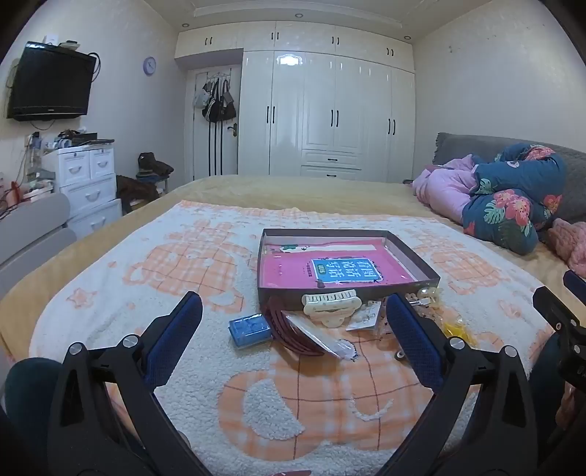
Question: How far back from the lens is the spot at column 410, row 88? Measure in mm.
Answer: 2369

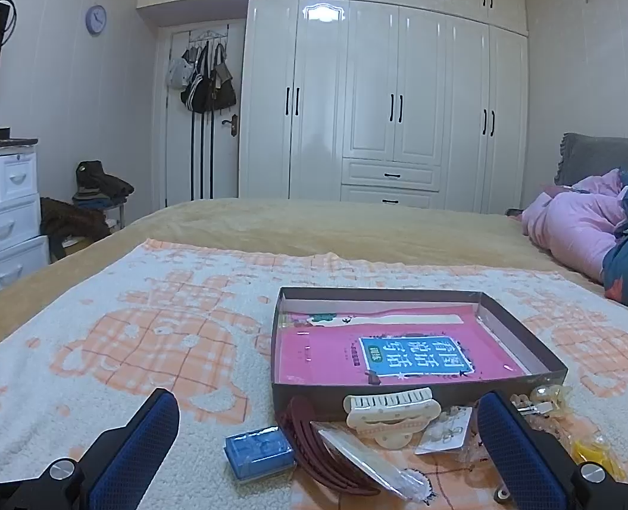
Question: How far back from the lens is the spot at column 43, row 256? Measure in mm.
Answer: 1326

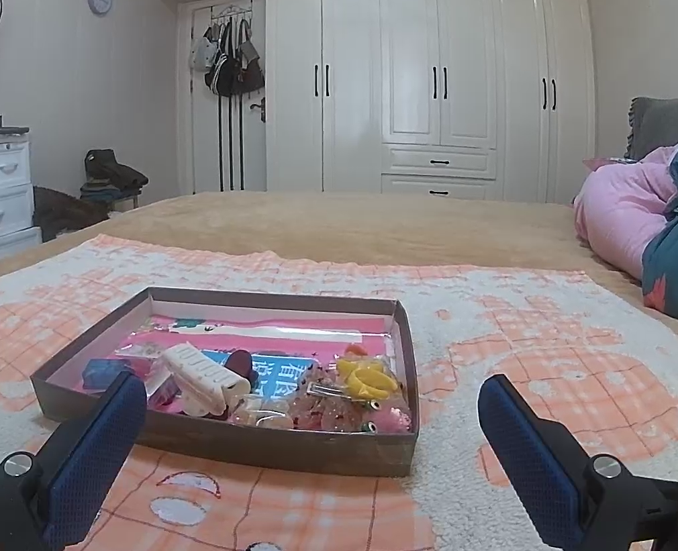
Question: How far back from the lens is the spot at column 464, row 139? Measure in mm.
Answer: 2578

